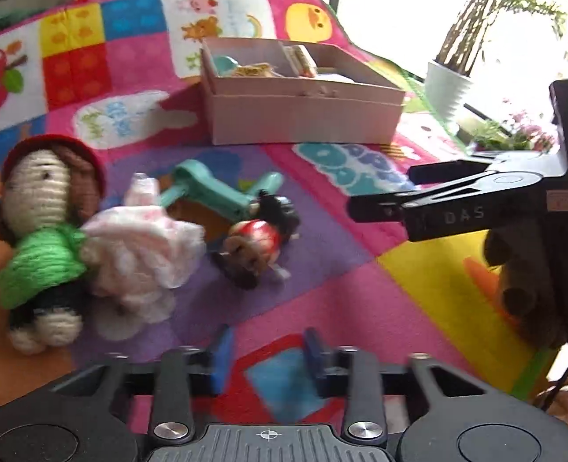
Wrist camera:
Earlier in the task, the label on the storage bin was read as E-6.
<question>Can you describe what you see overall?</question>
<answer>A crocheted doll in a green top, a pale pink frilly item, a teal object and a small dark and red figure lie on a brightly patterned surface, with an open pink box behind them. Another black gripper marked DAS reaches in from the right, and a plant in a white pot stands in the bright background. Parts of my own gripper show along the bottom edge.</answer>
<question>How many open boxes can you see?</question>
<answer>One open box.</answer>
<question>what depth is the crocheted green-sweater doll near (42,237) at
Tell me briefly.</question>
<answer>Approximately 140 millimetres.</answer>
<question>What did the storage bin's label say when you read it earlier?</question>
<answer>The storage bin's label read E-6.</answer>
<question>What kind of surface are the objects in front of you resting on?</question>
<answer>A colourful, patterned mat or cloth.</answer>
